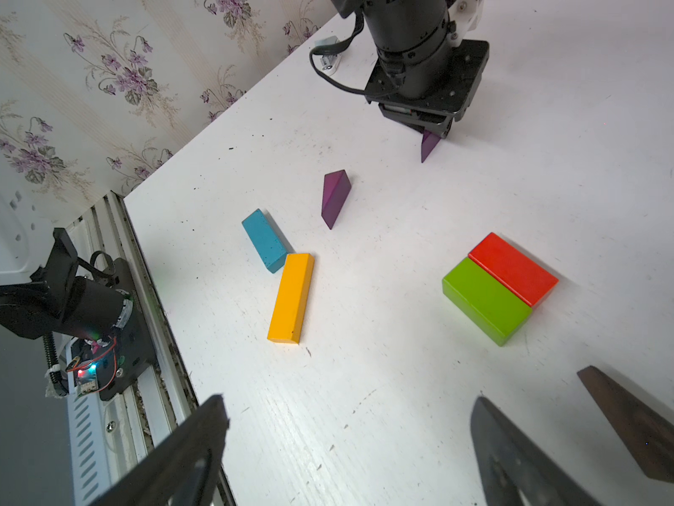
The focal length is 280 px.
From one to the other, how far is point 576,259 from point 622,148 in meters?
0.126

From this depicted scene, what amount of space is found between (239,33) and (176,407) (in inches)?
24.49

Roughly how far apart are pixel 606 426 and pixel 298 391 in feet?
0.752

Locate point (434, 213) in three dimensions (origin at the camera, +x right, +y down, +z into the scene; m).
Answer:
(0.105, -0.039, 0.303)

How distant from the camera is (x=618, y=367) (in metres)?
0.197

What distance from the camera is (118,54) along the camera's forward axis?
47.1cm

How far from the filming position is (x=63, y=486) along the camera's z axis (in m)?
0.295

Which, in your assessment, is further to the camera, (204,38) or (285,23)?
(285,23)

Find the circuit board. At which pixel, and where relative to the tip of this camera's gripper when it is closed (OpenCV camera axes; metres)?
(86, 378), offset (-0.291, 0.086, 0.236)

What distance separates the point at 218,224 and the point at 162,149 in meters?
0.299

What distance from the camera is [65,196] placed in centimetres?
52.0

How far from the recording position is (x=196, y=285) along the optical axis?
37.1cm

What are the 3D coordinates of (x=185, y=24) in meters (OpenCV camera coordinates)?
(-0.271, -0.381, 0.508)

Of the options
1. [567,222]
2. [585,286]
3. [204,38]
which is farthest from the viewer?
[204,38]

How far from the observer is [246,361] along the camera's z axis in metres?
0.298

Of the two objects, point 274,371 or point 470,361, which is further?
point 274,371

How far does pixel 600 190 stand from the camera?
25.7cm

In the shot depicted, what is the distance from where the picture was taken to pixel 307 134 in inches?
17.54

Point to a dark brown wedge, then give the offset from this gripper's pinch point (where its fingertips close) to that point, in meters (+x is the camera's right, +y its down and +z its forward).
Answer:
(652, 431), offset (0.176, 0.044, 0.062)
